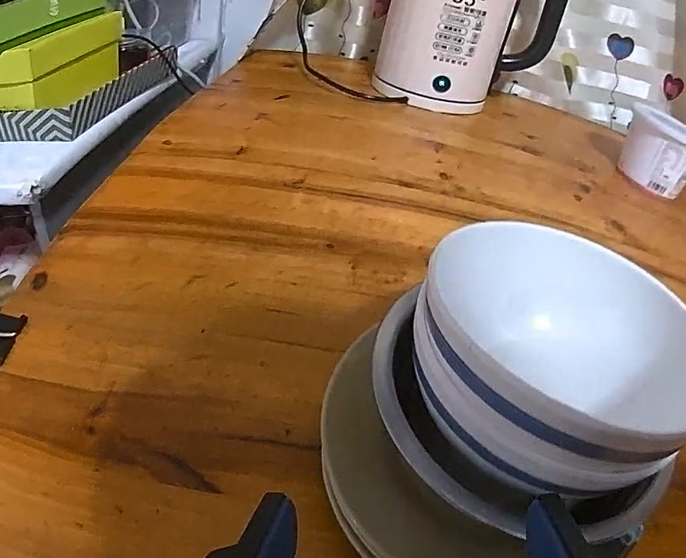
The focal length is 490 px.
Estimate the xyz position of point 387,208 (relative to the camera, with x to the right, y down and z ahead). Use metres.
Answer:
(0.032, -0.053, 0.366)

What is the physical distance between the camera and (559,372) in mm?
179

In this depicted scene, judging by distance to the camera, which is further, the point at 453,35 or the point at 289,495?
the point at 453,35

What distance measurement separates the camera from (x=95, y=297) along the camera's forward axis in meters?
0.27

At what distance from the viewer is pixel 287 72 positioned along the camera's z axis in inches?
23.90

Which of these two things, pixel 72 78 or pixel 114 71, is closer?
pixel 72 78

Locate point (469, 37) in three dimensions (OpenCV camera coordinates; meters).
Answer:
(0.132, -0.281, 0.498)

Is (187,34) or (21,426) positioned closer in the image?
(21,426)

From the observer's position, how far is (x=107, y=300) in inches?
10.47

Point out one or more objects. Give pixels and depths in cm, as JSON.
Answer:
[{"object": "table", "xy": [157, 339], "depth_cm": 24.8}, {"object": "bowls", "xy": [571, 355], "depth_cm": 18.3}, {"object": "plates", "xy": [411, 530], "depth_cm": 15.3}]

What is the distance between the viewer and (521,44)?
0.60 metres

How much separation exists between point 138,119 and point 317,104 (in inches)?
8.64

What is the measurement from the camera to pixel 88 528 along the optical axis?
16.7cm

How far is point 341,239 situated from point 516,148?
0.29 metres

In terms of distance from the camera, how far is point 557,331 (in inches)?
7.45

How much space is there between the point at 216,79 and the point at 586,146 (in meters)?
0.48

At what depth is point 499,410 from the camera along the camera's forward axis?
12.1cm

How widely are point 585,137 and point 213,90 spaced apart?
1.609 feet
